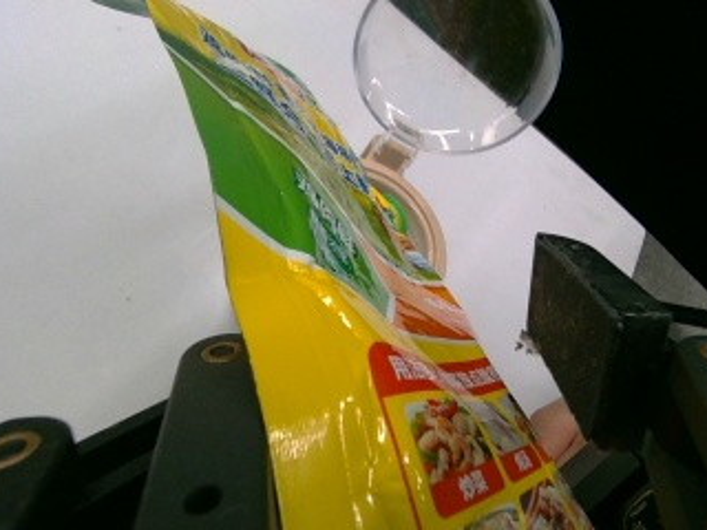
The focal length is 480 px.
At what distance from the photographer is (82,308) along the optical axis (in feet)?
0.784

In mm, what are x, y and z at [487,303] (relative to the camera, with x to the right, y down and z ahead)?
(93, 27, 328)

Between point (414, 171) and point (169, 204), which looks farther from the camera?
point (414, 171)

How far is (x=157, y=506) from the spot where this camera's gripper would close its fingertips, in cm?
7.5

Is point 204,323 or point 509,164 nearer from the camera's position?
point 204,323

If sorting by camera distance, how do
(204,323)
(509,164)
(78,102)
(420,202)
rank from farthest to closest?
1. (509,164)
2. (78,102)
3. (204,323)
4. (420,202)

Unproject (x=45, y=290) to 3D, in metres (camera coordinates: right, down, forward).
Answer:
(-0.144, 0.012, 0.236)

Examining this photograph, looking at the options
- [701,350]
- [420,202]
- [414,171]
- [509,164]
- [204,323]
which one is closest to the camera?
[701,350]

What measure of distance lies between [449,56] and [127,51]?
216 millimetres

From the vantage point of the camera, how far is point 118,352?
0.774 feet

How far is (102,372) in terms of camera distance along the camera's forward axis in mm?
230

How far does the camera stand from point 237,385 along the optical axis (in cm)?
6.9

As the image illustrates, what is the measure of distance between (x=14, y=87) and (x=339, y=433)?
301 millimetres

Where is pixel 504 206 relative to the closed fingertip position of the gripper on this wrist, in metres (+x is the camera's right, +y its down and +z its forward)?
(0.102, -0.049, 0.263)

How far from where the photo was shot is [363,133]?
352 millimetres

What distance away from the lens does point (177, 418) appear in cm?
6.3

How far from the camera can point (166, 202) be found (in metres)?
0.276

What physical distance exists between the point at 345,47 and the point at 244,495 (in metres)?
0.387

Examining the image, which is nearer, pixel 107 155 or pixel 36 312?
pixel 36 312

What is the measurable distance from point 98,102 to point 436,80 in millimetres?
200

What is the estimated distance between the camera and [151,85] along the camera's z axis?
0.997 feet

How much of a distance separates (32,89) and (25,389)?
0.164 m

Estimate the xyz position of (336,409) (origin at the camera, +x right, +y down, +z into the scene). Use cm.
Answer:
(-0.2, 1.8, 6.1)

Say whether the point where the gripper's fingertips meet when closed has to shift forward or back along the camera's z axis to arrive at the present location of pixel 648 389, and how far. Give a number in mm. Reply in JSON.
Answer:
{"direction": "back", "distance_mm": 36}

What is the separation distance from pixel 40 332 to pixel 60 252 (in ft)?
0.132

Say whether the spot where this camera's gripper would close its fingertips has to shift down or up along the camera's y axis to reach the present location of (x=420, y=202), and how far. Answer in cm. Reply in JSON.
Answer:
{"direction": "up", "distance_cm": 3.1}

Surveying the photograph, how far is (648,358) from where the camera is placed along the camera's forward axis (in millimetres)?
72
